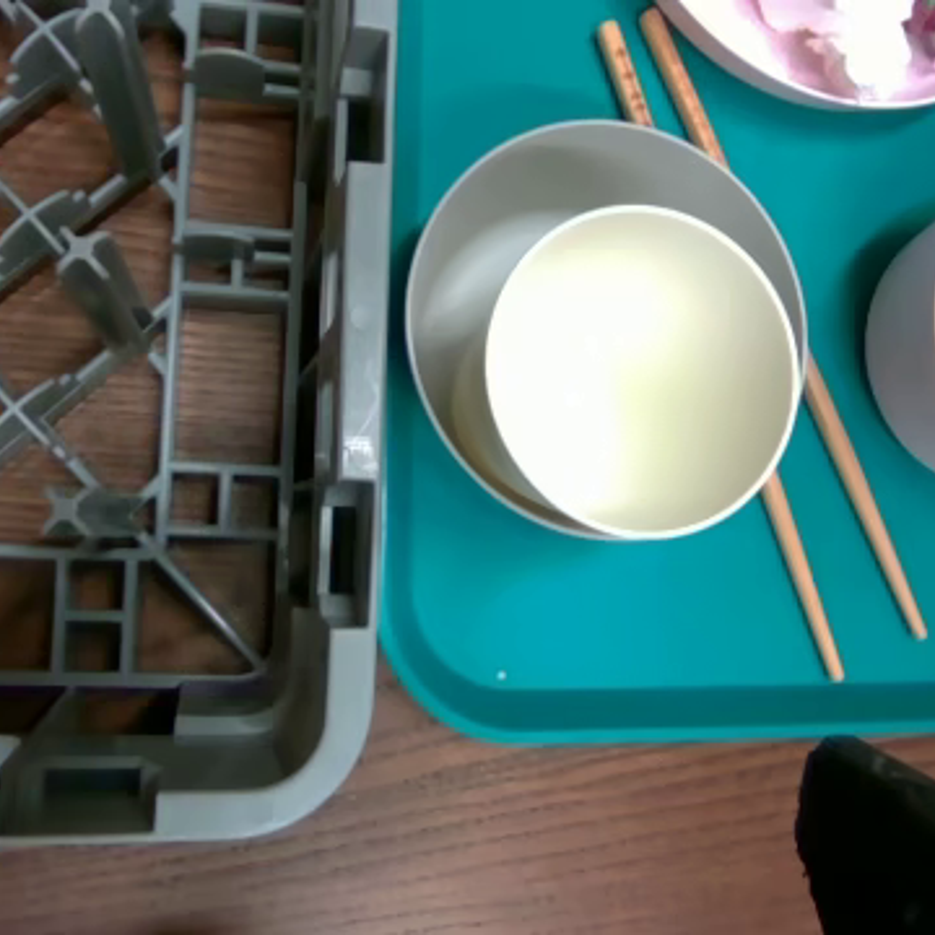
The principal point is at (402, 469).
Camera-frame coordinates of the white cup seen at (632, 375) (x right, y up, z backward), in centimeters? (5.4, 2.2, -19.5)
